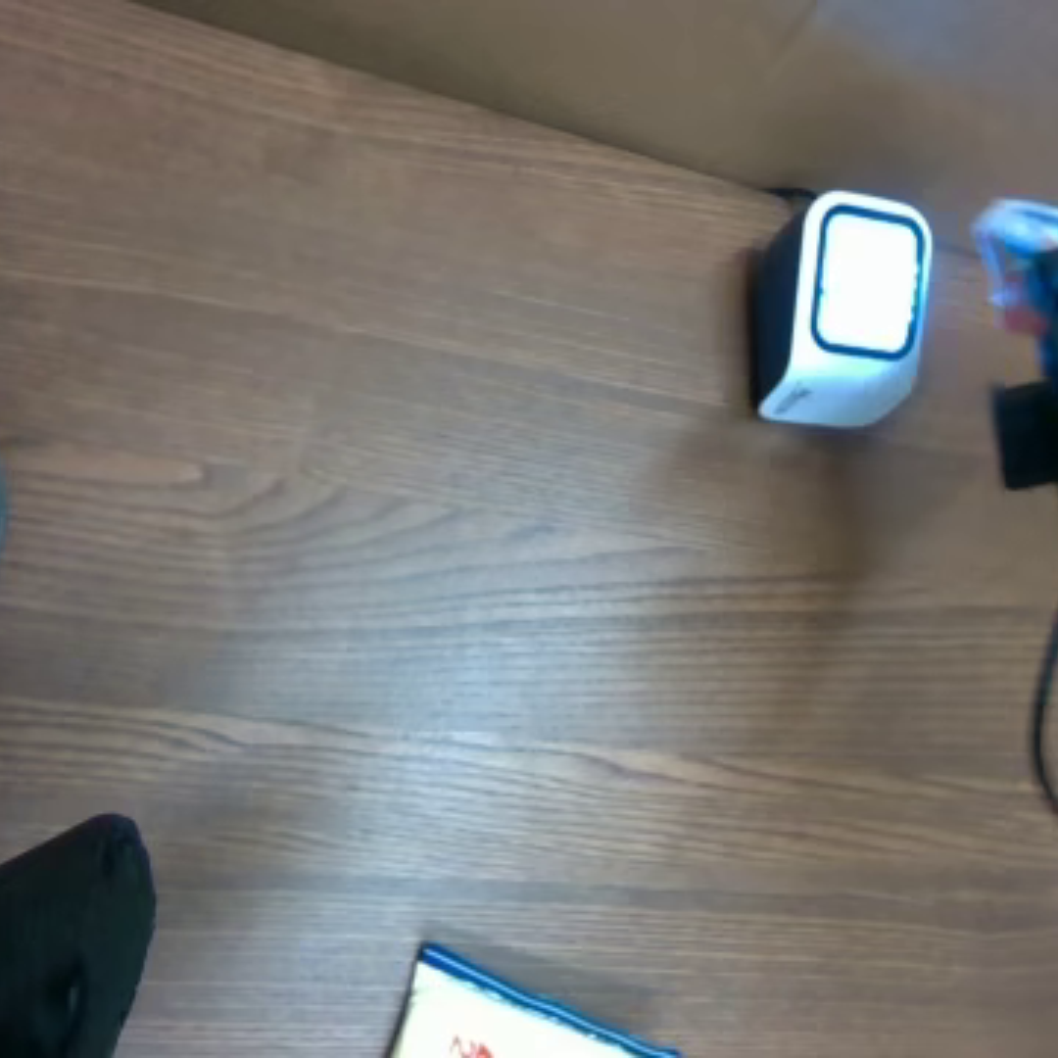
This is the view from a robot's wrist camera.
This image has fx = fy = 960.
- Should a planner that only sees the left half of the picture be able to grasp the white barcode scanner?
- no
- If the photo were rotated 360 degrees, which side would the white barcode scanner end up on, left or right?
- right
